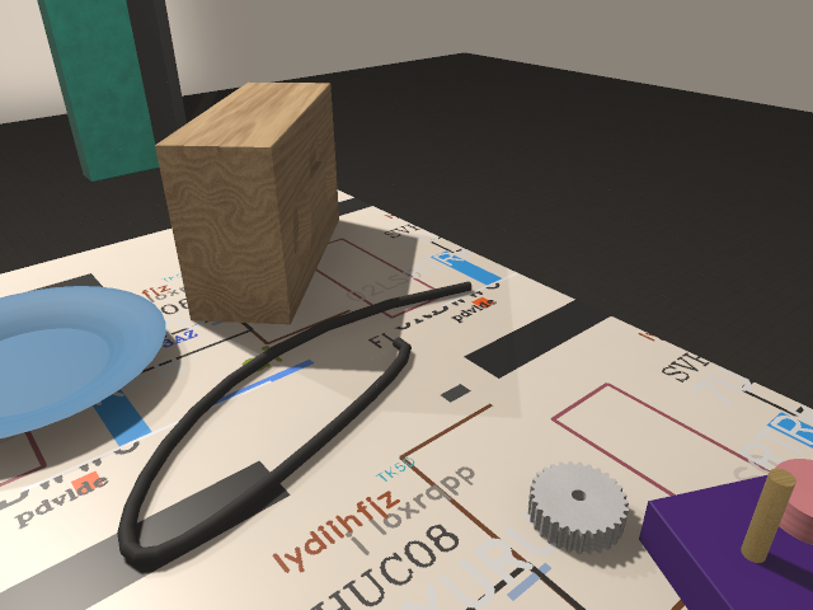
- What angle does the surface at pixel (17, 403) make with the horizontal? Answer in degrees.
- 0°
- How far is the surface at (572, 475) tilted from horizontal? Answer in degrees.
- 0°
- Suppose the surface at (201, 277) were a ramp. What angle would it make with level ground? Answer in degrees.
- 90°
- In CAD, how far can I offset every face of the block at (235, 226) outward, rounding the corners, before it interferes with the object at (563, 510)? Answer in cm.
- 18cm
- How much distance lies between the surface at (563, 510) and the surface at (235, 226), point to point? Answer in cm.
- 22cm
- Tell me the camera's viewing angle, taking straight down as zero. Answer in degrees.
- 60°
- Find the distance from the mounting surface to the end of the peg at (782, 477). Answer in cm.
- 3cm
